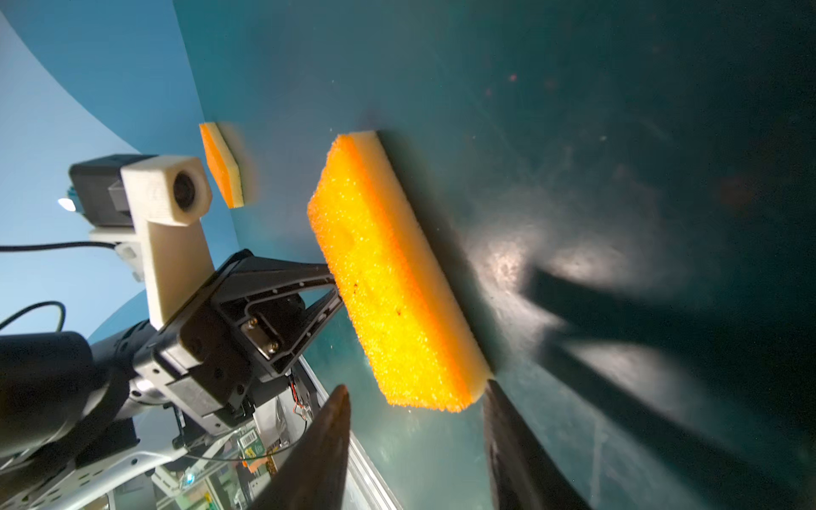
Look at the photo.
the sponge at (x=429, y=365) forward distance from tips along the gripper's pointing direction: 2 centimetres.
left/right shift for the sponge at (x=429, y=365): Right: 1 centimetre.
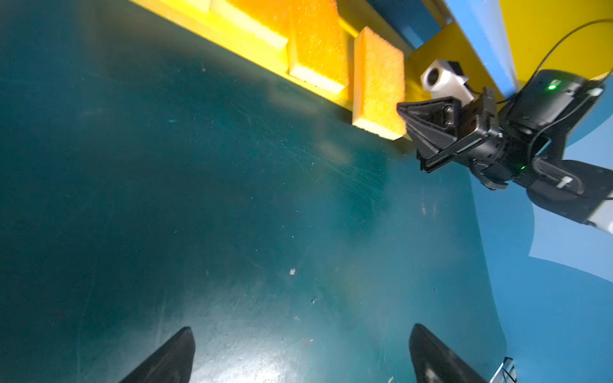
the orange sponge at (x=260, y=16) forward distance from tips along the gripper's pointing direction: 17 centimetres.
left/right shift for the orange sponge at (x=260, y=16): Left: 3 centimetres.
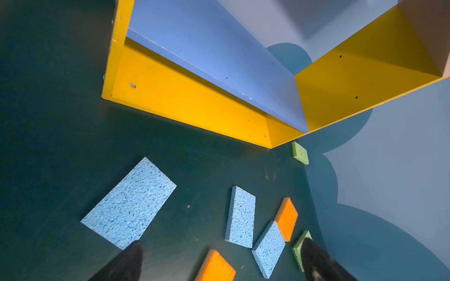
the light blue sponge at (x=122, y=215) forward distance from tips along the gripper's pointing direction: 11 centimetres.
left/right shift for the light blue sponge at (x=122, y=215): Left: 14 centimetres.
